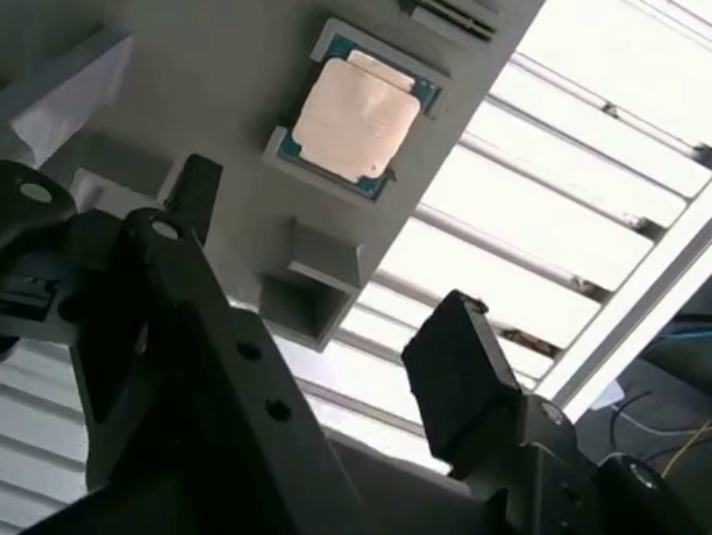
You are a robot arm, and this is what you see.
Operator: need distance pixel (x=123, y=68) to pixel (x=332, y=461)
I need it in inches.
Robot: 9.3
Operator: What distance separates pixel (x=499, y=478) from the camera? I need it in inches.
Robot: 4.0
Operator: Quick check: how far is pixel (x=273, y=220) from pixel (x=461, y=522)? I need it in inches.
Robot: 9.0
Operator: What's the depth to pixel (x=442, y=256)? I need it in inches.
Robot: 12.8
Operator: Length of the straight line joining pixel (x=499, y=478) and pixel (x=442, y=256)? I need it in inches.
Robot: 9.0
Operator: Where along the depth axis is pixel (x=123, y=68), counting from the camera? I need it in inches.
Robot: 10.3
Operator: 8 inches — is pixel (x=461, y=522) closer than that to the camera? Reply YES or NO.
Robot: YES
